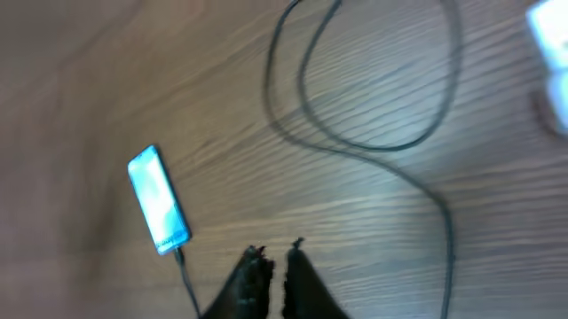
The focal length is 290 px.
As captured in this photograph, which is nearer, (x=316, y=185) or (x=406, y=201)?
(x=406, y=201)

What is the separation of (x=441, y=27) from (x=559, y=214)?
7.68 inches

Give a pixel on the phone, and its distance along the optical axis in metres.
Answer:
[159, 199], 0.445 metres

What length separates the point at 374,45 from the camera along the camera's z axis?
0.303m

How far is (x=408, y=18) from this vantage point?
0.943ft

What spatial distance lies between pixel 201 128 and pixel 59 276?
0.504 m

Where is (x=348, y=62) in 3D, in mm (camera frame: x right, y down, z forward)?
(74, -106, 316)

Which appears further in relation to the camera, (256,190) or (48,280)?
(48,280)

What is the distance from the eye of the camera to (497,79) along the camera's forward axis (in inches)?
10.11

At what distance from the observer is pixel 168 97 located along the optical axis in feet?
1.453

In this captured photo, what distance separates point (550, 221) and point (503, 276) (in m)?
0.063

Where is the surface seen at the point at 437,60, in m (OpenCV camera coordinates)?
(0.151, -0.095, 0.278)

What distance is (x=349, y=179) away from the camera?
1.054 ft

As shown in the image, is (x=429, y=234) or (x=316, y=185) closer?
(x=429, y=234)

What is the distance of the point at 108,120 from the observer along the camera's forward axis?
511 mm

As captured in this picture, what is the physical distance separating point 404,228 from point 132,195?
0.427 meters

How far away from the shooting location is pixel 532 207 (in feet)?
0.817

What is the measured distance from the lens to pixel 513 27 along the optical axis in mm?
250

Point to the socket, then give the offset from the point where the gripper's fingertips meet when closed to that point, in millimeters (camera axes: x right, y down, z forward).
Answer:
(550,35), offset (208, -129, 126)
